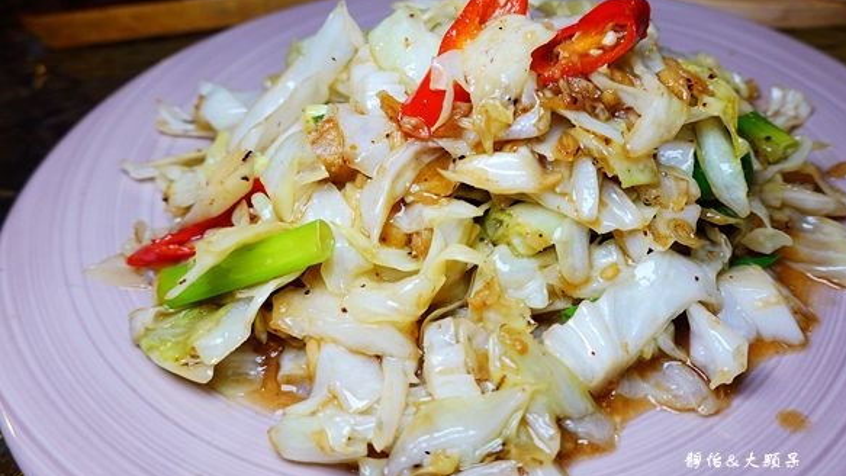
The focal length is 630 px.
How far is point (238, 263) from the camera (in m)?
0.15
